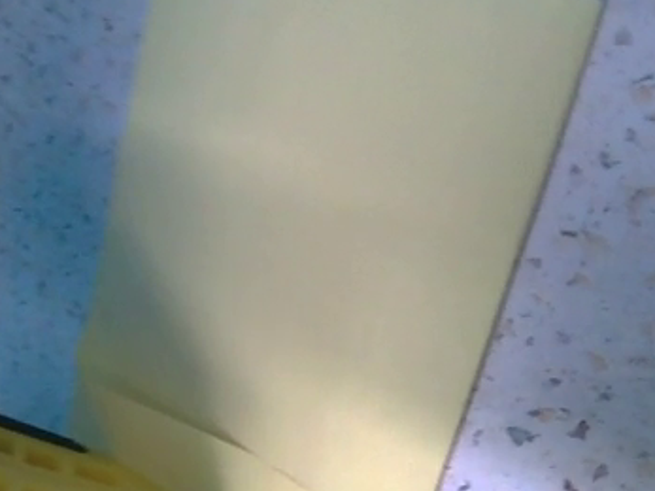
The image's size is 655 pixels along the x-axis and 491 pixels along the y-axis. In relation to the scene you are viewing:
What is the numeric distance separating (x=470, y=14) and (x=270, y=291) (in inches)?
2.48

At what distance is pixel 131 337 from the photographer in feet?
0.559

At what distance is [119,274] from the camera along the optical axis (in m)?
0.172

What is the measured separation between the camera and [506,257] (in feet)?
0.418

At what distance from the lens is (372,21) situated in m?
0.141

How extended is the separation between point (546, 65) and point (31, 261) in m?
0.133

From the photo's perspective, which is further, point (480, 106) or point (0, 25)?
point (0, 25)

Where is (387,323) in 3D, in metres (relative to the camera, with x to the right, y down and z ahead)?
(0.011, 0.015, 0.138)

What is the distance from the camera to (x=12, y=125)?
19.2 cm

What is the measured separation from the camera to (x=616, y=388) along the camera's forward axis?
11.8 centimetres

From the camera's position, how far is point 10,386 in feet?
0.631

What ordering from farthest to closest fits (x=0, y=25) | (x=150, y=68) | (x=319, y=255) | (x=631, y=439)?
(x=0, y=25) > (x=150, y=68) > (x=319, y=255) > (x=631, y=439)

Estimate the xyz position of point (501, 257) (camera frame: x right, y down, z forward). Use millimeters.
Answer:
(29, 2, 128)

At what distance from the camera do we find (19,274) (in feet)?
0.626

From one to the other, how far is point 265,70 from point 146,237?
0.047 metres

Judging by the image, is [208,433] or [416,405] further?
[208,433]

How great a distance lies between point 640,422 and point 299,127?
81mm

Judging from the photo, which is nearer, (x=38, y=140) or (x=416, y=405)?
(x=416, y=405)

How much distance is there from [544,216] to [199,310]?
0.246ft

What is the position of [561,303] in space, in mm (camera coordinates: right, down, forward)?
(38, 10, 123)

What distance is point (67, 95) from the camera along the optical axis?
182mm

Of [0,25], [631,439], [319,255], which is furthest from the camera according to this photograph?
[0,25]

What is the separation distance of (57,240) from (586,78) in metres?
0.127
